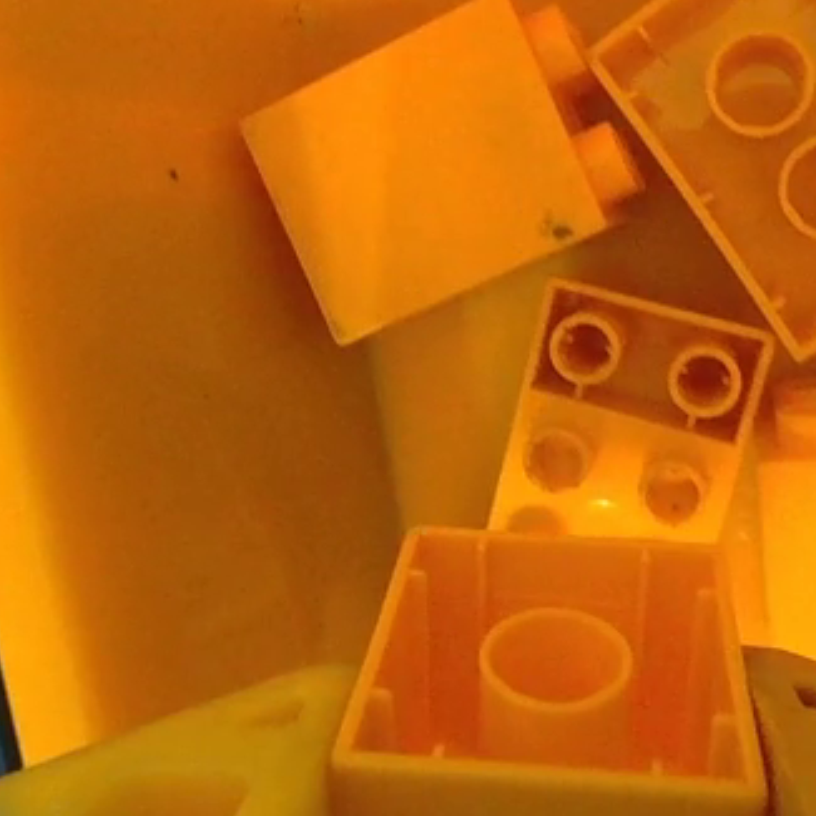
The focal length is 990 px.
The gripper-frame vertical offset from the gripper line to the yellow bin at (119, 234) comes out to 0.037 m up.
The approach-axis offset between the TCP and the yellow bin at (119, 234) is 0.029 m.
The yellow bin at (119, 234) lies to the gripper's left.
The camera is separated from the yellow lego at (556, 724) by 0.081 m.
